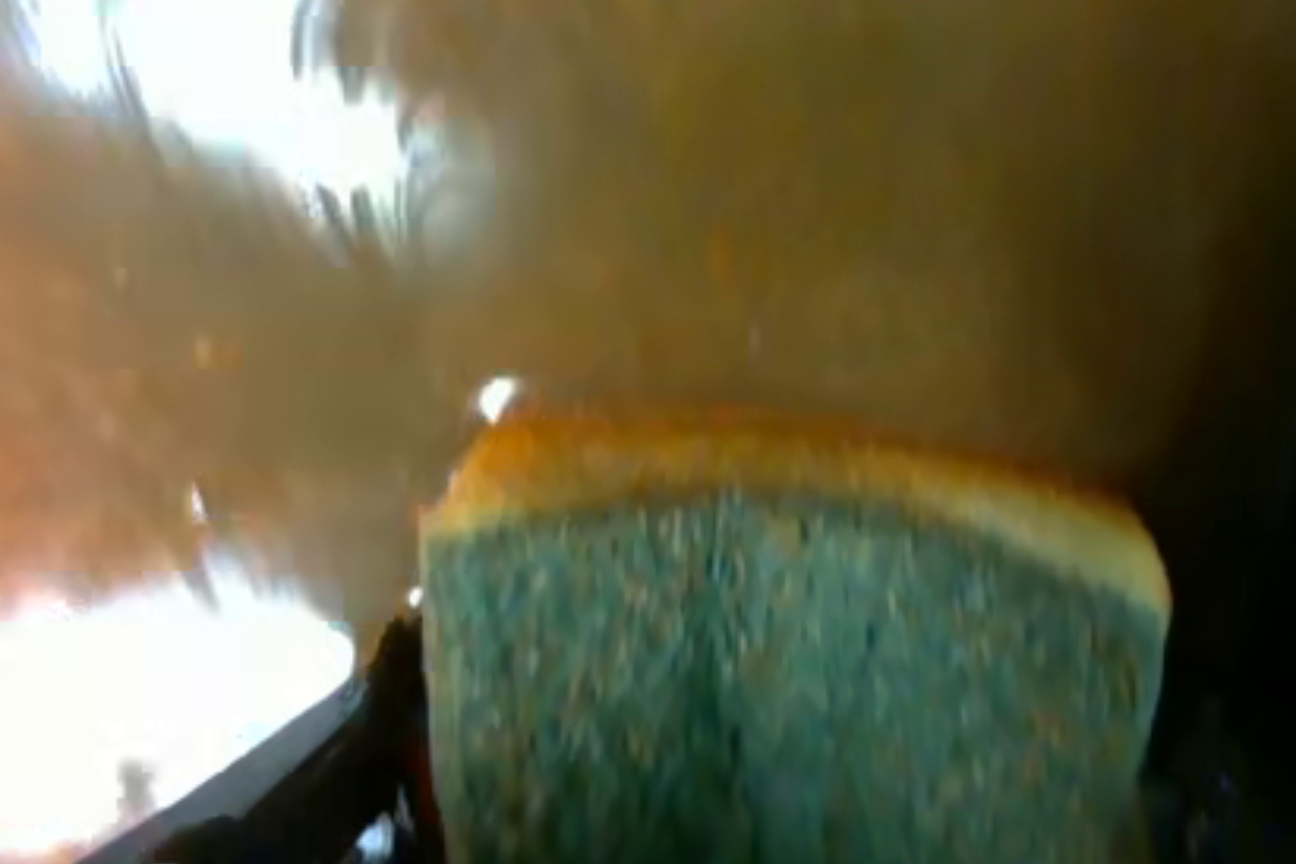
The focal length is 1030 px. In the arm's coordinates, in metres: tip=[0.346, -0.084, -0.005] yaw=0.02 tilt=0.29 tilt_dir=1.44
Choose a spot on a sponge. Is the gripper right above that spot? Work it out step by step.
Sponge: pixel (799, 679)
Where the gripper would land: (792, 695)
Offset right in the image ≈ 0.000 m
Offset up in the image ≈ 0.008 m
Image right, in the arm's axes = (cos(yaw), sin(yaw)) = (cos(0.02), sin(0.02)) = (1.000, 0.020)
Image up, in the arm's axes = (-sin(yaw), cos(yaw)) = (-0.020, 1.000)
Move = offset right · image right + offset up · image up = 0.000 · (1.000, 0.020) + 0.008 · (-0.020, 1.000) = (0.000, 0.008) m
Goal = tip + move = (0.346, -0.084) + (0.000, 0.008) = (0.346, -0.076) m
Distance to move = √(0.000² + 0.008²) = 0.008 m
Lined up (within 0.02 m)? 0.008 < 0.02, so yes
